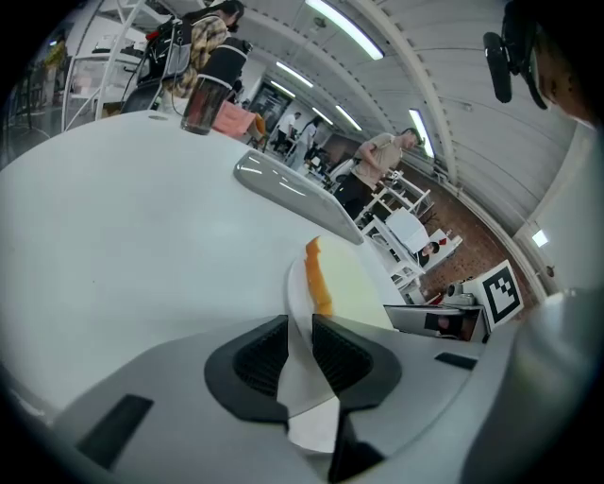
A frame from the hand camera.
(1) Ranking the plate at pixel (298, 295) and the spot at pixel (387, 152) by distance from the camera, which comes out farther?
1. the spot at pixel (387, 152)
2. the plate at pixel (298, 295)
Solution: 1. the spot at pixel (387, 152)
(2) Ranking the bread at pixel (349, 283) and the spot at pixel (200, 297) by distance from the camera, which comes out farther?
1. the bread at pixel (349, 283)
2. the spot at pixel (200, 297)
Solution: 1. the bread at pixel (349, 283)
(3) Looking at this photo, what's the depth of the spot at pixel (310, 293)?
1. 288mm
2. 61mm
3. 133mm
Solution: 3. 133mm
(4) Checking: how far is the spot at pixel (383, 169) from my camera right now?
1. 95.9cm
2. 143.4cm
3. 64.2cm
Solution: 2. 143.4cm
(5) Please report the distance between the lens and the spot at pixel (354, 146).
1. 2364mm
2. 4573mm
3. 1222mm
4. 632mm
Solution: 2. 4573mm
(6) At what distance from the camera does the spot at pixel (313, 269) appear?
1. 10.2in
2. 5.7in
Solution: 2. 5.7in
